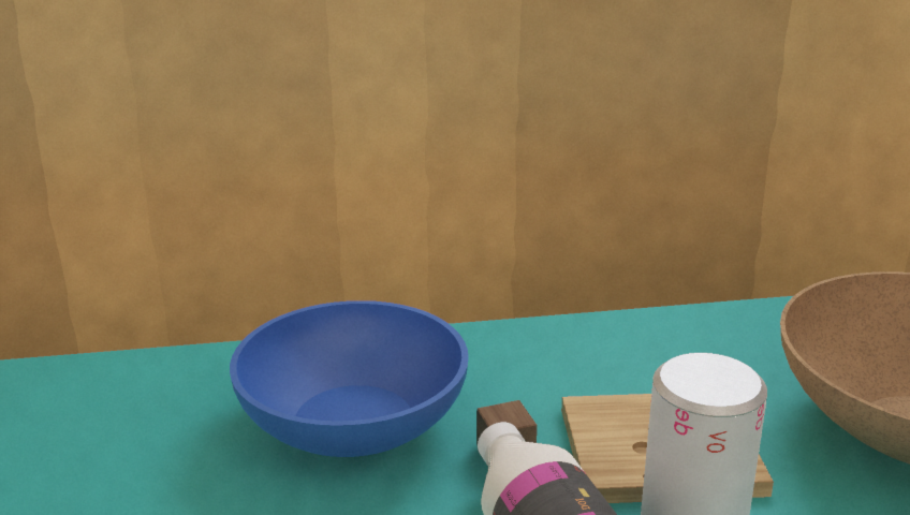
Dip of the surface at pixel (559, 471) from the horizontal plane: 9 degrees
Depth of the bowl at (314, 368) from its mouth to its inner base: 0.05 metres
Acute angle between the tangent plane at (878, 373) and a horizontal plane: 36 degrees
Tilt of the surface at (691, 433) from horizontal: 90 degrees
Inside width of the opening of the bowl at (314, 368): 0.16 metres
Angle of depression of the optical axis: 26 degrees
